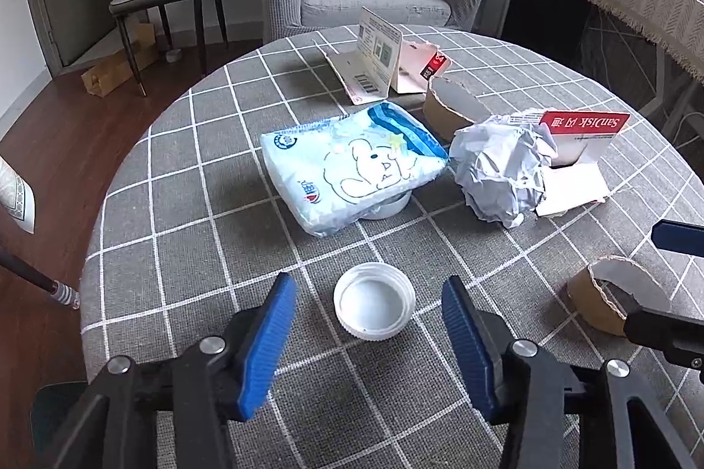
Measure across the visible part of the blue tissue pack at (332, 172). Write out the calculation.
True size ≈ 7.7 cm
Opposite edges: (276, 190), (436, 141)
Size in pixels = √((436 − 276)² + (190 − 141)²) = 167 px
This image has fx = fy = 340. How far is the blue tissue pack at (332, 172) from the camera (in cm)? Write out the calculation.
Distance = focal length × true size ÷ size in pixels = 340 × 7.7 ÷ 167 = 15.7 cm
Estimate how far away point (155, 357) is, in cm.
10.5
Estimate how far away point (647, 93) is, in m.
0.97
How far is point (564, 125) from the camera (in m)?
0.16
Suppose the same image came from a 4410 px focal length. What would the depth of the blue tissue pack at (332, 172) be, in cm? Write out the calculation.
Distance = focal length × true size ÷ size in pixels = 4410 × 7.7 ÷ 167 = 203.3 cm
